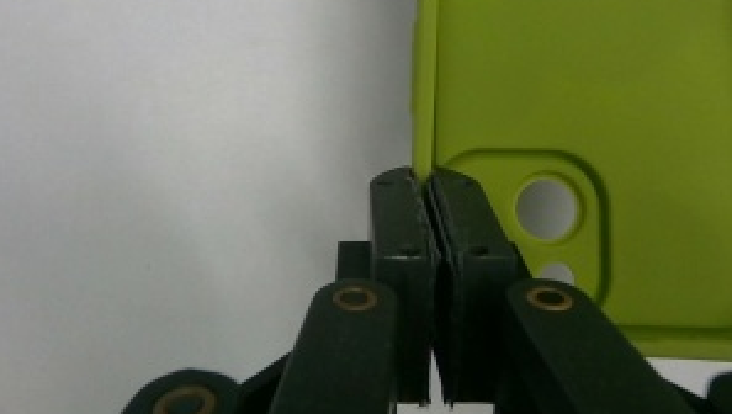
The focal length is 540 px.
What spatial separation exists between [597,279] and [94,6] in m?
0.133

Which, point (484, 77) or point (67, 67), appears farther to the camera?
point (67, 67)

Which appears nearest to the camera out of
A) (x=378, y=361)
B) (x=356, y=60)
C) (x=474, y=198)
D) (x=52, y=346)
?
(x=378, y=361)

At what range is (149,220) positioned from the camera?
0.433ft

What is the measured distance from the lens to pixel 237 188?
138 mm

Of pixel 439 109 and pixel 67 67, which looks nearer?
pixel 439 109

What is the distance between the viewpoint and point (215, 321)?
0.436ft

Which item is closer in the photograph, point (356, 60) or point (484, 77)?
point (484, 77)

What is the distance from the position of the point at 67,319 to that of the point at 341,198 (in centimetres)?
7.1

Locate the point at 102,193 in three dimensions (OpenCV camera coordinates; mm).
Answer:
(-64, -3, 130)

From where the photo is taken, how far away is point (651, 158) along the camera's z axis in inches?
3.57

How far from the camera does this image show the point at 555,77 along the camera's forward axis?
0.093 m

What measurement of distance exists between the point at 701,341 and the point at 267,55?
11.7 centimetres

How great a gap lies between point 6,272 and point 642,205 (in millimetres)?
134

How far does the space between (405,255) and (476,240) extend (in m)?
0.010

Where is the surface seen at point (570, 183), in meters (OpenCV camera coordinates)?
(0.036, -0.004, 0.093)

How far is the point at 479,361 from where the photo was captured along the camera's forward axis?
75mm

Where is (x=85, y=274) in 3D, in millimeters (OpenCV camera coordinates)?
(-66, 16, 127)

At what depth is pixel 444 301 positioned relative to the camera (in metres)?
0.078

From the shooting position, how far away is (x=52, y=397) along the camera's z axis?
4.85 inches

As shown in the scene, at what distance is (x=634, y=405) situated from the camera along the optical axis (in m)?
0.052

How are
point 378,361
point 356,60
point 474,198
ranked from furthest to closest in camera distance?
1. point 356,60
2. point 474,198
3. point 378,361
